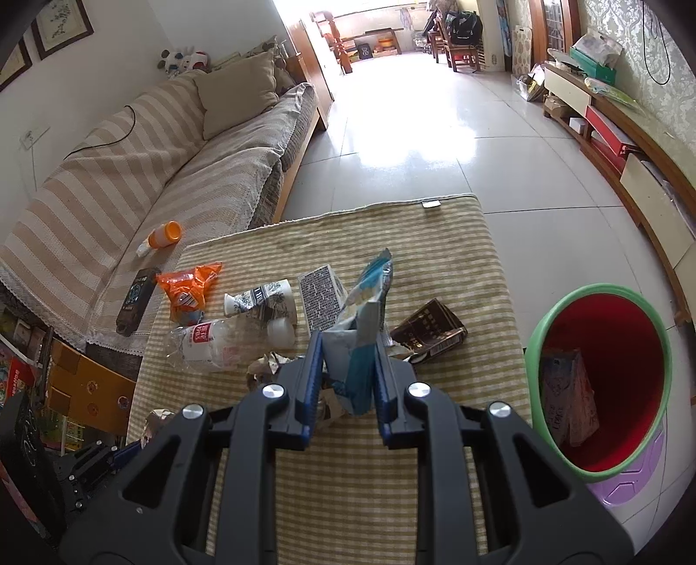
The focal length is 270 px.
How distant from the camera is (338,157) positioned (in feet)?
4.641

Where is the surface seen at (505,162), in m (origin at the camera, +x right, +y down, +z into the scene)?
(0.759, -0.523, 1.035)

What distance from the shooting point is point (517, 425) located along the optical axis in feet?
0.189

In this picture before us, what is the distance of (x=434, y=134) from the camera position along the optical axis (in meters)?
1.320

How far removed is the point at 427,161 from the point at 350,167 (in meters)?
0.395

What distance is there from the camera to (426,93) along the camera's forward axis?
1750 mm

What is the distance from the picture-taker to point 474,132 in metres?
1.247

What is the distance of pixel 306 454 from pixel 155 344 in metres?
0.325

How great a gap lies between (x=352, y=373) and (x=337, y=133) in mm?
1819

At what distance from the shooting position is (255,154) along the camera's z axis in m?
0.838

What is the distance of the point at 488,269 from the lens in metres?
0.278

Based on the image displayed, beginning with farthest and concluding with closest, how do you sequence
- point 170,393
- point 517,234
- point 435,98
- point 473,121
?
point 435,98
point 473,121
point 517,234
point 170,393

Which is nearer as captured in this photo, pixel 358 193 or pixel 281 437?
pixel 281 437

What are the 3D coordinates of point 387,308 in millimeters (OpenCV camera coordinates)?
(45, 40, 292)

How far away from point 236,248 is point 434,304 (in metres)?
0.339

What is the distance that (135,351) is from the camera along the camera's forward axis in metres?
0.451

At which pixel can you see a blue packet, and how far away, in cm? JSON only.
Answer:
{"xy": [359, 348], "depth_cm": 10.0}

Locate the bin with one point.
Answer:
[600, 296]

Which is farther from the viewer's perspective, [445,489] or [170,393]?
[170,393]
